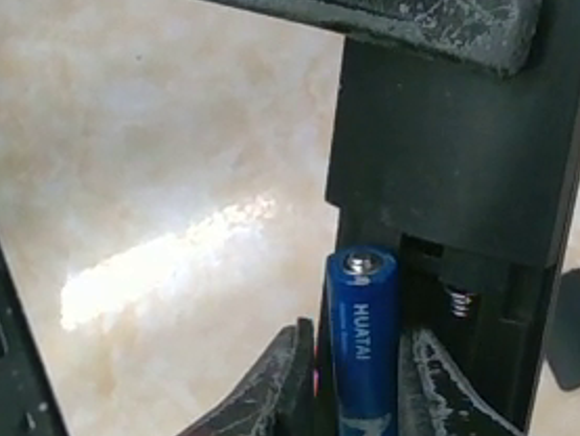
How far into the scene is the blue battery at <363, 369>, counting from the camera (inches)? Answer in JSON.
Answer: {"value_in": 5.4}
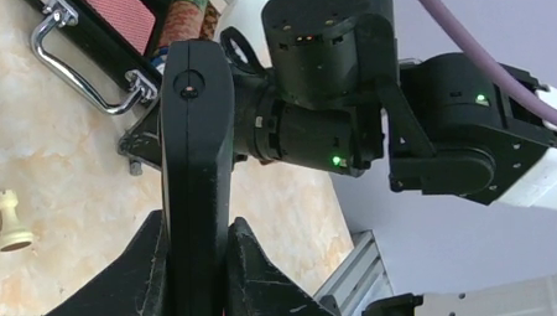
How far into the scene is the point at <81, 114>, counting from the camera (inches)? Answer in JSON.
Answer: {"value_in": 16.6}
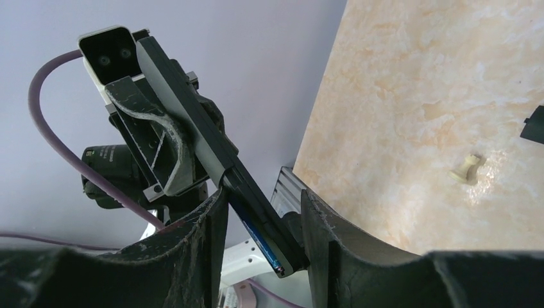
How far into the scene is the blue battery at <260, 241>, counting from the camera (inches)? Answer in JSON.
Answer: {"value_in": 5.2}
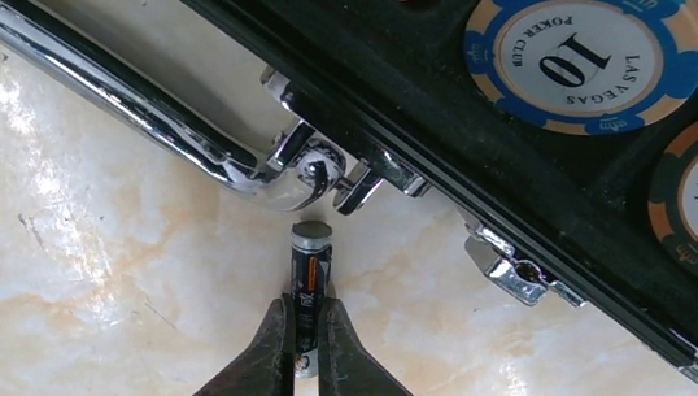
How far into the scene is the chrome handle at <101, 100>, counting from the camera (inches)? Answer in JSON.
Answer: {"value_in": 4.6}
